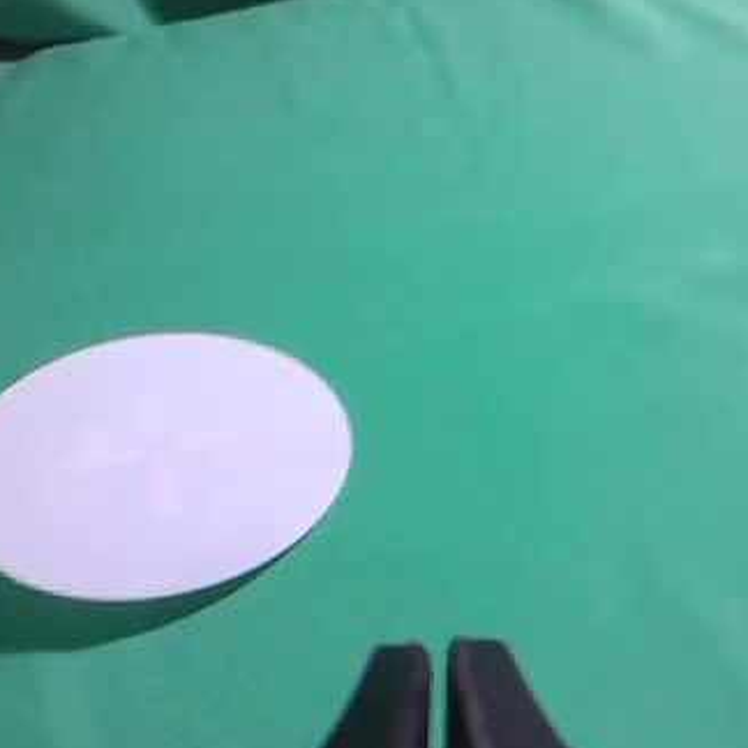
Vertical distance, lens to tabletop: 22 centimeters
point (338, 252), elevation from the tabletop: 0 centimeters
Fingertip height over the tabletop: 12 centimeters
